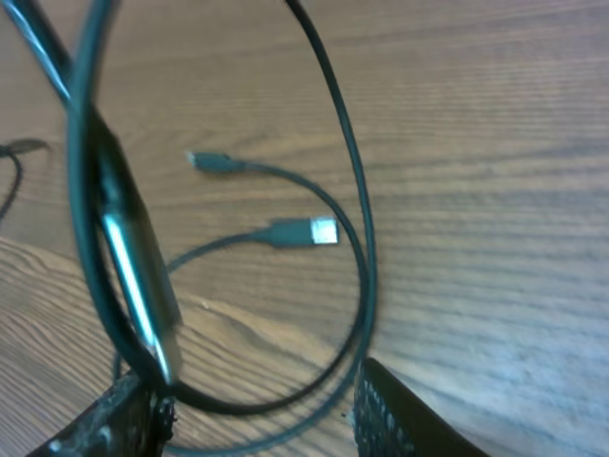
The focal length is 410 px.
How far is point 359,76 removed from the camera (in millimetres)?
280

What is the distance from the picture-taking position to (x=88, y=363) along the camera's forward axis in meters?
0.241

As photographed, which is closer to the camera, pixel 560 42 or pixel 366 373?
pixel 366 373

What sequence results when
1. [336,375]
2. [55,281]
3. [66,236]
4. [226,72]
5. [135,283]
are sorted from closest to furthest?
[135,283]
[336,375]
[55,281]
[66,236]
[226,72]

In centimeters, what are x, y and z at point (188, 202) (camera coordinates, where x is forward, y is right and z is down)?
(27.9, -8.1, -1.8)

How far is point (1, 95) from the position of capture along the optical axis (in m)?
0.517

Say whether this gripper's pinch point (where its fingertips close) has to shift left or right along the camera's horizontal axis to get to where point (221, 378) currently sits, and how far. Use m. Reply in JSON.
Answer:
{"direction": "left", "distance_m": 0.034}

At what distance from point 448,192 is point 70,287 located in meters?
0.256

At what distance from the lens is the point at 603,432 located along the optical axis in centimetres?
14.8

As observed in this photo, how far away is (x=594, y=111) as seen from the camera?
0.209 m

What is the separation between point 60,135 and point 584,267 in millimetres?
441

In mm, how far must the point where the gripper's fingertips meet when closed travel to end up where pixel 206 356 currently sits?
133

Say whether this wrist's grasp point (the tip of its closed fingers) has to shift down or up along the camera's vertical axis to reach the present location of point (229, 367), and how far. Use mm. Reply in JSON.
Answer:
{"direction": "down", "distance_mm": 37}

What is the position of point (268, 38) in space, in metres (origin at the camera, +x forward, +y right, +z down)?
(0.344, -0.031, -0.160)

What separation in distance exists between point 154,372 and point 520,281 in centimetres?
15.9

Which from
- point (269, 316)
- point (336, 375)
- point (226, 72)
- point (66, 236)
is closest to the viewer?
point (336, 375)

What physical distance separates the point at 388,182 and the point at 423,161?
0.069 feet

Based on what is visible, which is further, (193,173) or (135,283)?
(193,173)

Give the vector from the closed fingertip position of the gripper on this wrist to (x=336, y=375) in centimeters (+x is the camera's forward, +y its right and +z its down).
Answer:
(9.3, 2.3, 3.2)

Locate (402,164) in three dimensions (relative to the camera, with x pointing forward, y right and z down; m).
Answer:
(0.233, 0.054, -0.035)

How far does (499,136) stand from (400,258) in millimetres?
83

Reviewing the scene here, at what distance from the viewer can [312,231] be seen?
22.6cm

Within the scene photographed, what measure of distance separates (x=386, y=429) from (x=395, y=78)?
239mm

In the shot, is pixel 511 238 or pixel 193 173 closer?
pixel 511 238

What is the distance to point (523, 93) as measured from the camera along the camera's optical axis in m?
0.228

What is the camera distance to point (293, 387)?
0.192 m

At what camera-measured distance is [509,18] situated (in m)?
0.259
